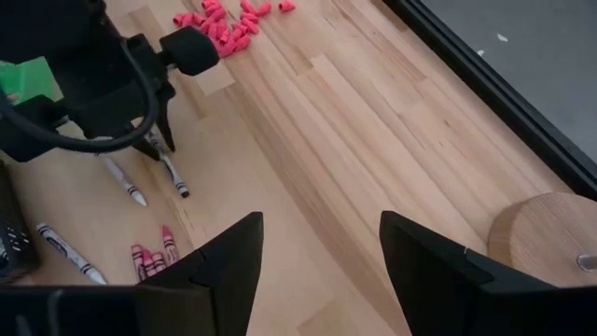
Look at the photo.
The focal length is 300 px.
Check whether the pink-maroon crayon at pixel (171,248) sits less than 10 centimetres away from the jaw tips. No.
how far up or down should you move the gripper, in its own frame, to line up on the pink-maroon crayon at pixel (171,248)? Down 11.9 centimetres.
